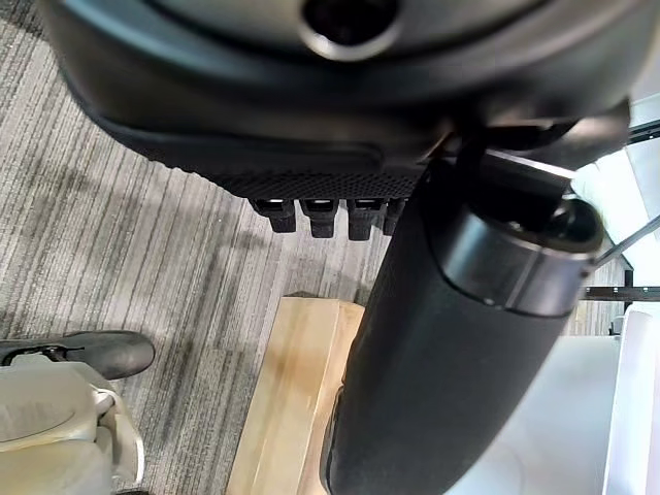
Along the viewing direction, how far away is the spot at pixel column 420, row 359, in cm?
5.9 centimeters

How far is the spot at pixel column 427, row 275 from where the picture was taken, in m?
0.056 meters

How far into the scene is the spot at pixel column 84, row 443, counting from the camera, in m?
0.201 meters

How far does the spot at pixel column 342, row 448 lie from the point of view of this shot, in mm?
74 millimeters

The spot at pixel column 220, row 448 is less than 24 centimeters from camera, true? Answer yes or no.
no

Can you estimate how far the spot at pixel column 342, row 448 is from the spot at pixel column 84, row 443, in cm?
22.5 centimeters

